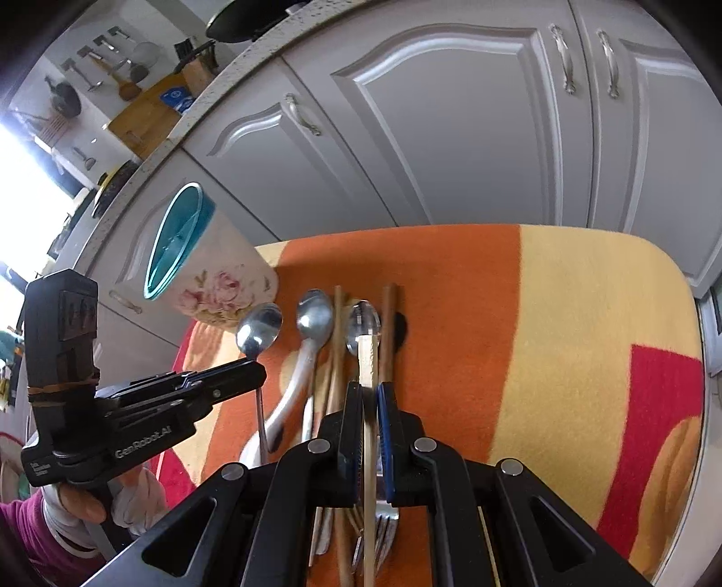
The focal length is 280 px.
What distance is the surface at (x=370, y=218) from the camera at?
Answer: about 26.1 inches
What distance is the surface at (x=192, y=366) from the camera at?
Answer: about 12.9 inches
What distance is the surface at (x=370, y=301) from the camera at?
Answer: about 8.9 inches
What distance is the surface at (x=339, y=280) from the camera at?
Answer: about 10.1 inches
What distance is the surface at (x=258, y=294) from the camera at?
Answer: about 10.7 inches
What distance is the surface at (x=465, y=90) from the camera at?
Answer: about 11.1 inches
